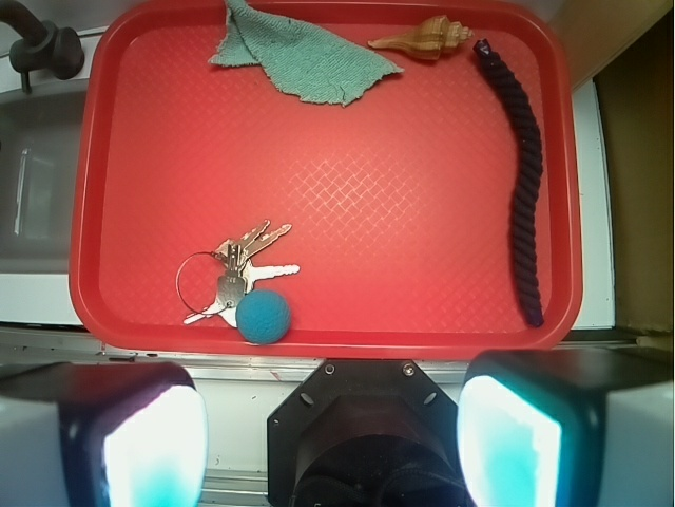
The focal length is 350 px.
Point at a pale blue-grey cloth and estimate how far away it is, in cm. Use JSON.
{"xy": [301, 58], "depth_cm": 31.0}
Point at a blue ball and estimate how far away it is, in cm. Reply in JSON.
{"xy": [265, 316], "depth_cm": 26.9}
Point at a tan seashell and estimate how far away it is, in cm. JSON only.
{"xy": [426, 41], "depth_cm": 30.0}
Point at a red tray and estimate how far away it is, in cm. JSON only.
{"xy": [401, 211], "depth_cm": 30.2}
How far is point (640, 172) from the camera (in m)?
0.275
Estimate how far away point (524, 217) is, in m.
0.291
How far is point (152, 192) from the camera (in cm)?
30.5
